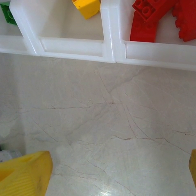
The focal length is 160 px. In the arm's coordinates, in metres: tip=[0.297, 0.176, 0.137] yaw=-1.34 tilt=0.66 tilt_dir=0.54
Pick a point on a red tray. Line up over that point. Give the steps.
Red tray: pixel (168, 53)
Spot straight below the gripper: (142, 140)
Error right in the image ≈ 0.038 m
Error up in the image ≈ 0.095 m
Image right, in the arm's axes = (cos(yaw), sin(yaw)) = (cos(-1.34), sin(-1.34)) = (0.229, -0.973)
Image up, in the arm's axes = (-sin(yaw), cos(yaw)) = (0.973, 0.229)
Move = error right × image right + error up × image up = 0.038 × (0.229, -0.973) + 0.095 × (0.973, 0.229) = (0.101, -0.015) m
New position = tip + move = (0.297, 0.176) + (0.101, -0.015) = (0.398, 0.161) m
Length of the move = √(0.101² + (-0.015)²) = 0.102 m
Lined up already (within 0.02 m)? 0.102 ≥ 0.02, so no
